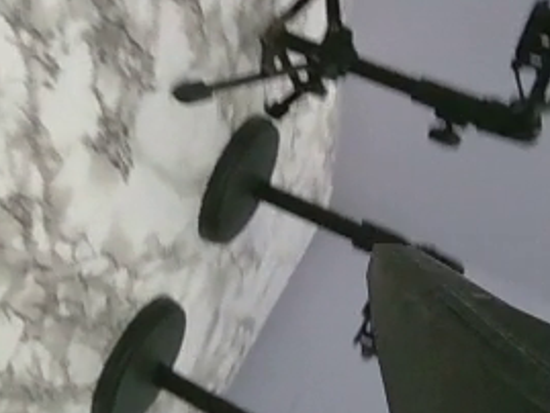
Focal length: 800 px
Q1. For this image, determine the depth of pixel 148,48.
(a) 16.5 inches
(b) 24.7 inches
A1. (a)

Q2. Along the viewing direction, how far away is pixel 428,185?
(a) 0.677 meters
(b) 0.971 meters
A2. (b)

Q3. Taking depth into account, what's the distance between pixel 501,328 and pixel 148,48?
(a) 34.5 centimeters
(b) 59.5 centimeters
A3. (a)

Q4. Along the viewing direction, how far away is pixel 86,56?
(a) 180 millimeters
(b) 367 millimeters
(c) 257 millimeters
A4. (b)

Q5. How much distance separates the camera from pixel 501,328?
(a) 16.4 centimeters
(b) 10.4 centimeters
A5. (b)

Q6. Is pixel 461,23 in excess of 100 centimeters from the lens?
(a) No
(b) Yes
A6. (a)

